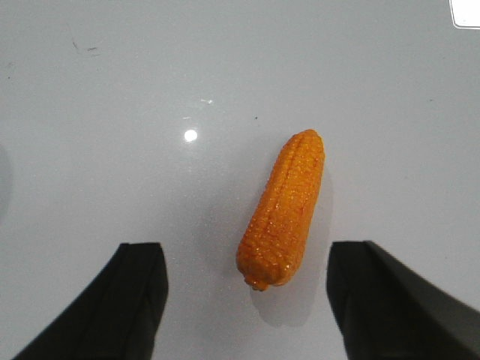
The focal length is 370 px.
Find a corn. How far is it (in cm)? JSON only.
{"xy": [272, 245], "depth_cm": 25.8}
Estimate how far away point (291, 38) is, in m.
0.39
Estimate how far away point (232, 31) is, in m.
0.40
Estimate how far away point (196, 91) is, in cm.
37.2
